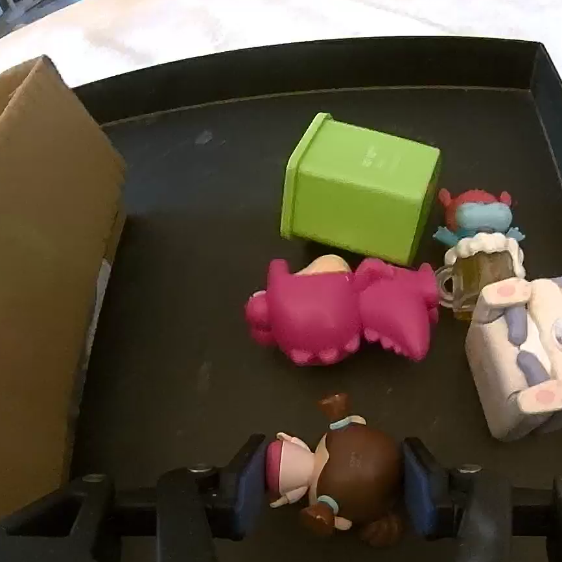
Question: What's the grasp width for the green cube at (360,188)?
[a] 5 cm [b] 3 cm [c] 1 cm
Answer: [a] 5 cm

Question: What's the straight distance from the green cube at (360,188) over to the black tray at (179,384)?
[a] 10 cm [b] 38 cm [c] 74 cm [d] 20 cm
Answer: [a] 10 cm

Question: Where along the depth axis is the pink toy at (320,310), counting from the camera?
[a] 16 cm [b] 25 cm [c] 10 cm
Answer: [a] 16 cm

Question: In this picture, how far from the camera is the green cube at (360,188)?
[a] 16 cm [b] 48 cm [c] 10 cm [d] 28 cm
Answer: [a] 16 cm

